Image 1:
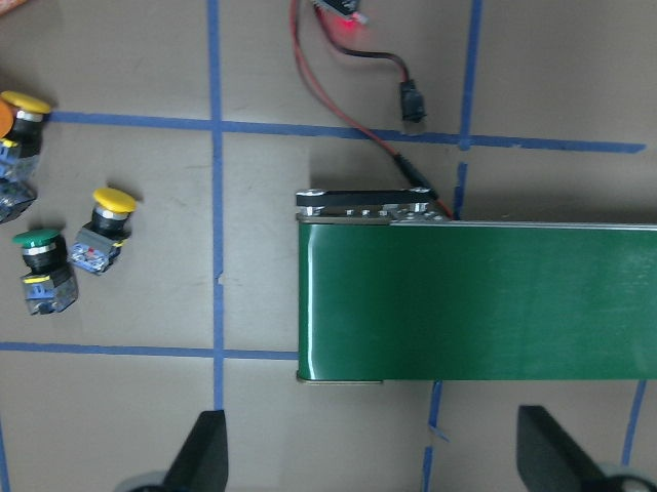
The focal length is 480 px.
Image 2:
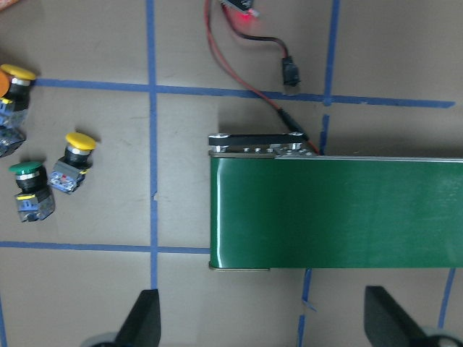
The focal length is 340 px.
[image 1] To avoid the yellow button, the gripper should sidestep right.
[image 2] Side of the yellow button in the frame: left.
